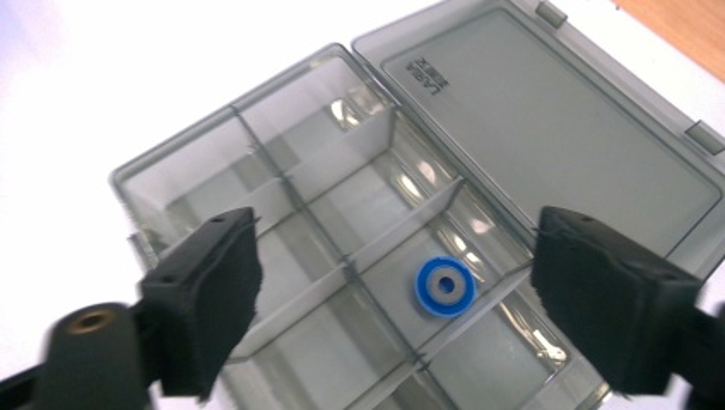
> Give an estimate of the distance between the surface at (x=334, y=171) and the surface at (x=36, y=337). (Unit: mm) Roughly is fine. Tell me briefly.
Straight line: 170 mm.
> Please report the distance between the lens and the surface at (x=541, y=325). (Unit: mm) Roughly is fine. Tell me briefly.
184 mm, roughly.
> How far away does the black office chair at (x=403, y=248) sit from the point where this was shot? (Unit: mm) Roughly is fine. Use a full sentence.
I can't answer that: there isn't a black office chair in the photo.
